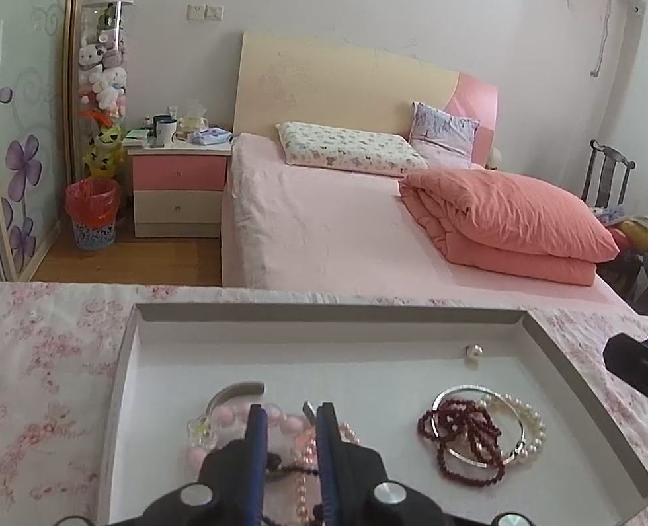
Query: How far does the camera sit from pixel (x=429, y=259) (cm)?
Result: 118.2 centimetres.
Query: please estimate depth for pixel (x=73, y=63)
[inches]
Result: The depth is 60.8 inches.
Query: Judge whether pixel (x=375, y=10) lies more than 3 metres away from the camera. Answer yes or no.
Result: No
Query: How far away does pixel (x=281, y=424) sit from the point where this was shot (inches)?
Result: It's 8.0 inches away.
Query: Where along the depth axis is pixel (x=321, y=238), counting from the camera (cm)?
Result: Somewhere near 115.0 centimetres.
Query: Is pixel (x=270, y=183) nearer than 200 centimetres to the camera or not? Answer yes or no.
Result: Yes
